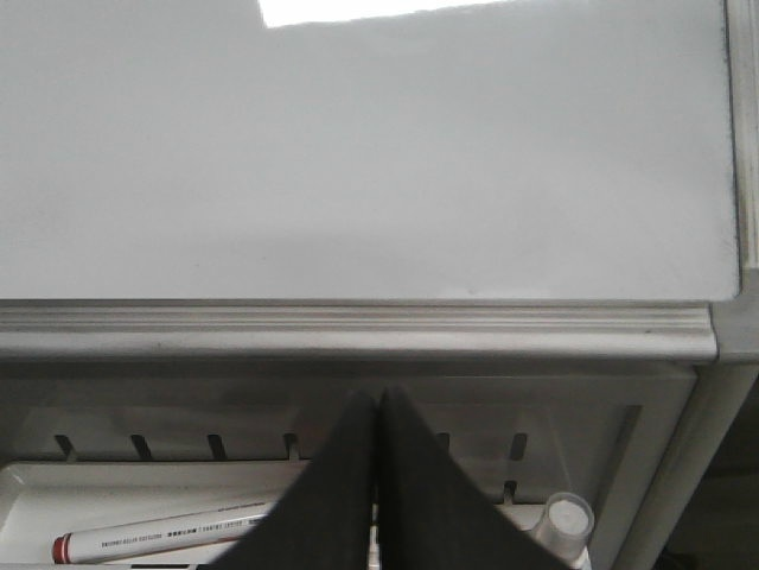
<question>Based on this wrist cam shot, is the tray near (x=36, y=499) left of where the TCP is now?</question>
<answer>Yes</answer>
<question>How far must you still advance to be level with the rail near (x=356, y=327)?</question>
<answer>7.8 centimetres</answer>
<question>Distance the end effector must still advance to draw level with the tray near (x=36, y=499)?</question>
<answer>15.7 centimetres</answer>
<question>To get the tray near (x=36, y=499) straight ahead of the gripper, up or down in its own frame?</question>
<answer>Down</answer>
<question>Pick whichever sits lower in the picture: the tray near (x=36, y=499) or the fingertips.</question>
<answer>The tray near (x=36, y=499)</answer>
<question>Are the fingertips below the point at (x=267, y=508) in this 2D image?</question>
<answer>No</answer>
